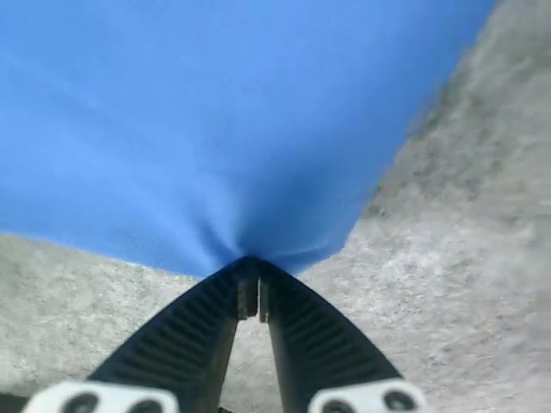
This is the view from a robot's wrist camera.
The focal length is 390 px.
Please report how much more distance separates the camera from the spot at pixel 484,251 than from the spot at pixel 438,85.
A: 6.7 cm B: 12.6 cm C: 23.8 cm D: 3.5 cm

D

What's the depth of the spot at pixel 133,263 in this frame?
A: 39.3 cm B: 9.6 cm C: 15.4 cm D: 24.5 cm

C

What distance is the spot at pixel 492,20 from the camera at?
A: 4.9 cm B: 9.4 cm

B

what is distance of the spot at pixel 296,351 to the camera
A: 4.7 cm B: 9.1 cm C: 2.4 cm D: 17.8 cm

B

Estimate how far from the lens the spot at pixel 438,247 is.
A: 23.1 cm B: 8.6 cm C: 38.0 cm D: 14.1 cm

D

